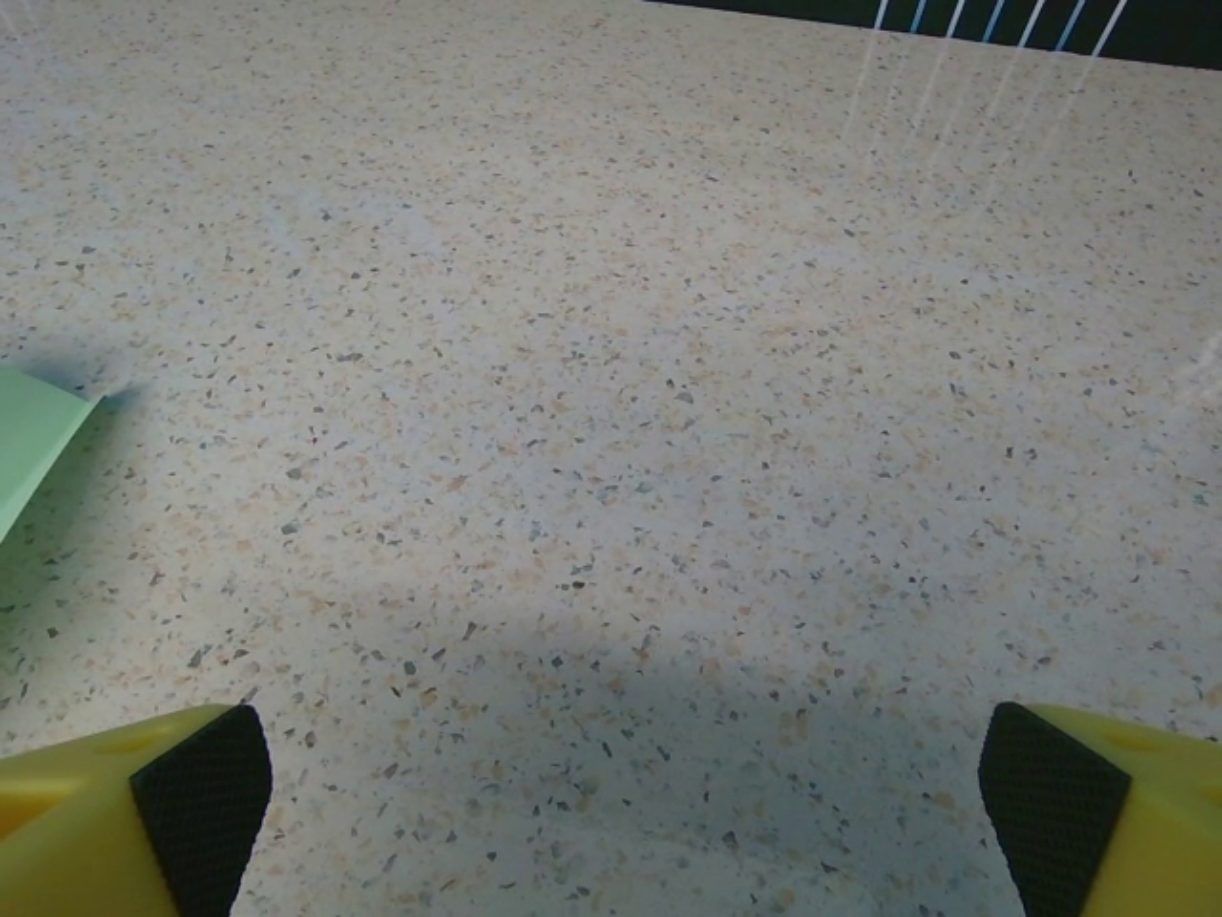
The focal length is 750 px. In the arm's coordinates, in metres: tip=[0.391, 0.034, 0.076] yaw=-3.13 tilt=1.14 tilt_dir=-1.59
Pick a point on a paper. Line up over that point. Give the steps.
Paper: pixel (41, 415)
Going straight down, the gripper lands at: (604, 860)
Offset right in the picture ≈ -0.154 m
Offset up in the picture ≈ 0.106 m
Picture right, in the arm's axes = (cos(yaw), sin(yaw)) = (cos(-3.13), sin(-3.13)) = (-1.000, -0.012)
Picture up, in the arm's axes = (-sin(yaw), cos(yaw)) = (0.012, -1.000)
Move = offset right × picture right + offset up × picture up = -0.154 × (-1.000, -0.012) + 0.106 × (0.012, -1.000) = (0.155, -0.104) m
New position = tip + move = (0.391, 0.034) + (0.155, -0.104) = (0.546, -0.070) m
Distance to move = √(0.155² + (-0.104)²) = 0.187 m
Lined up before moving (within 0.02 m)? 0.187 ≥ 0.02, so no
